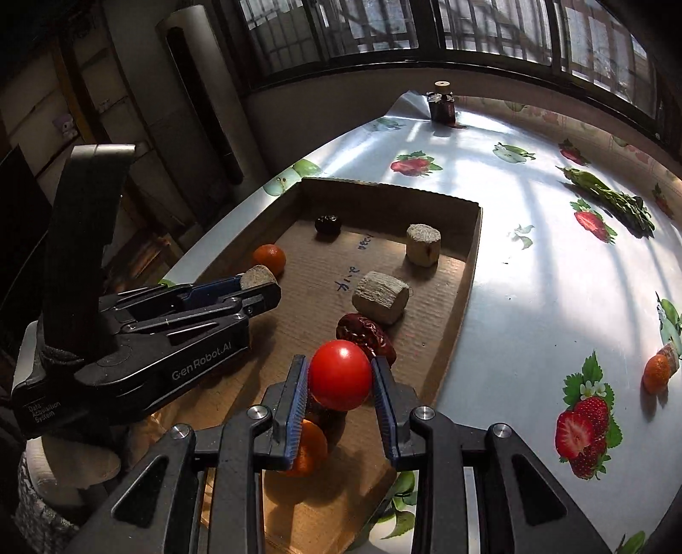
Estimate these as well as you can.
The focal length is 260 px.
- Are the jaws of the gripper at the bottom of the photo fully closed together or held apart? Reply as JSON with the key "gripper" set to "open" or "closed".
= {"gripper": "open"}
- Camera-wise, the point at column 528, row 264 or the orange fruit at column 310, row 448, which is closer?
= orange fruit at column 310, row 448
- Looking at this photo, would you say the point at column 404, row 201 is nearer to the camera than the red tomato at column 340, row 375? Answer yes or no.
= no
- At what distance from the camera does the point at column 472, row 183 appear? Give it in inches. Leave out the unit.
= 11.0
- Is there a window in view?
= Yes, along the top.
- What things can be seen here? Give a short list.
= Two grippers, a cardboard box, a shiny red ball-shaped item, small orange fruits, dark wrinkled dried fruits, pale chunky pieces, green leafy stems, a small dark bottle, a patterned tablecloth, windows
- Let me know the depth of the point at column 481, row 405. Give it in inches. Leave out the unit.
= 5.3
